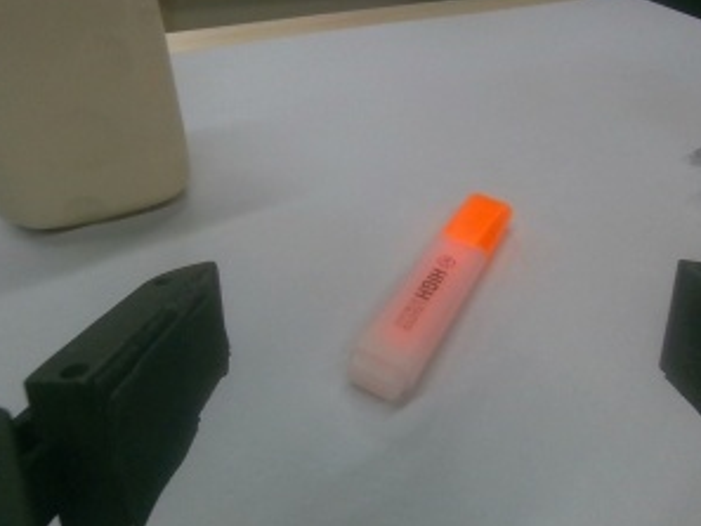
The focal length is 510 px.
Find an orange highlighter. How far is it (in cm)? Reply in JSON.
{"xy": [400, 340], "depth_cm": 18.1}
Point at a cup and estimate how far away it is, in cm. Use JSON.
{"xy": [34, 48], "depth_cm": 17.6}
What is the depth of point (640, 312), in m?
0.220
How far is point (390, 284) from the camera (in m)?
0.220
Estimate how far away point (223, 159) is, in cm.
27.9
